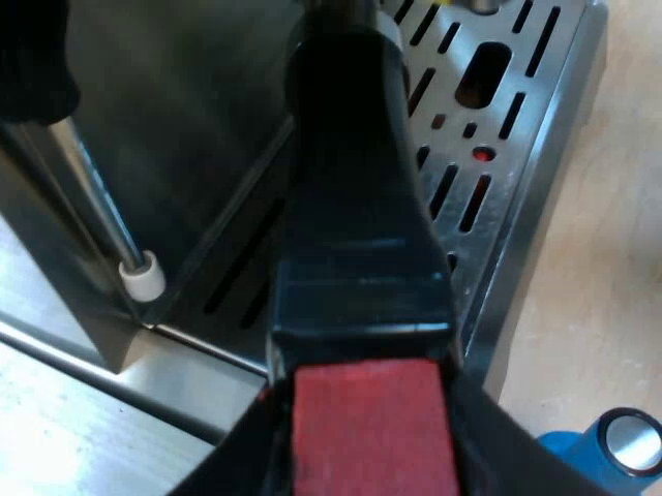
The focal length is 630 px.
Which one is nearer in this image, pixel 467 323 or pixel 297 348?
pixel 297 348

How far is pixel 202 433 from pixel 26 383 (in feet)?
0.23

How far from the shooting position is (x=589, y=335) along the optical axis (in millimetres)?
302

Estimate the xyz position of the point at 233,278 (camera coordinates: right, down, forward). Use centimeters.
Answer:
(-4.2, 0.6, 25.2)

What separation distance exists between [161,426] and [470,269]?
132mm

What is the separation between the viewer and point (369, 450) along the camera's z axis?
0.08 meters

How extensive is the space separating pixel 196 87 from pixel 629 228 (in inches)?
9.54

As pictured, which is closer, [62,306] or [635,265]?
[62,306]

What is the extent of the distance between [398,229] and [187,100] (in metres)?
0.15

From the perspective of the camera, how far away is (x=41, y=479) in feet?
0.69

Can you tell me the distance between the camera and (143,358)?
0.23 m

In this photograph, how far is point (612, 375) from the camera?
29.0cm

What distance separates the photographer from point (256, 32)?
252 mm

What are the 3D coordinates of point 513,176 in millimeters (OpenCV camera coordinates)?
(79, -40, 285)

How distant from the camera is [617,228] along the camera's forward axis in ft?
1.12

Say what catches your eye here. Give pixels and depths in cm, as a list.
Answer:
- portafilter [357, 207]: 9.3 cm
- steam wand [142, 274]: 20.9 cm
- blue tamper [610, 448]: 20.1 cm

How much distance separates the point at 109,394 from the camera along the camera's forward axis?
0.753 ft

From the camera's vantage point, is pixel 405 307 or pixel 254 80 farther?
pixel 254 80
